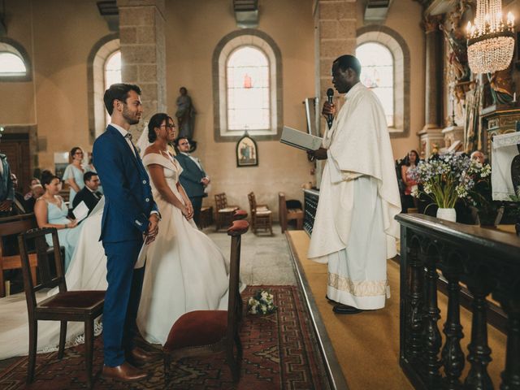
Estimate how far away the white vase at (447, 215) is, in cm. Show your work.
Opposite edges: (436, 215), (456, 215)
True size parallel to the image plane ~ 20.3 cm
Apparent size = 456 - 436 = 20 px
Focal length ~ 400 px
Depth = focal length * true size / apparent size = 400 * 20.3 / 20 = 406.0 cm
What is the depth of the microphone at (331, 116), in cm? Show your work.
Opposite edges: (330, 87), (330, 129)
True size parallel to the image plane ~ 33.3 cm
Apparent size = 129 - 87 = 42 px
Depth = focal length * true size / apparent size = 400 * 33.3 / 42 = 317.1 cm
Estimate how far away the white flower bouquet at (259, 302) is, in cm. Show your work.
Opposite edges: (246, 307), (276, 307)
True size parallel to the image plane ~ 25.4 cm
Apparent size = 276 - 246 = 30 px
Depth = focal length * true size / apparent size = 400 * 25.4 / 30 = 338.7 cm
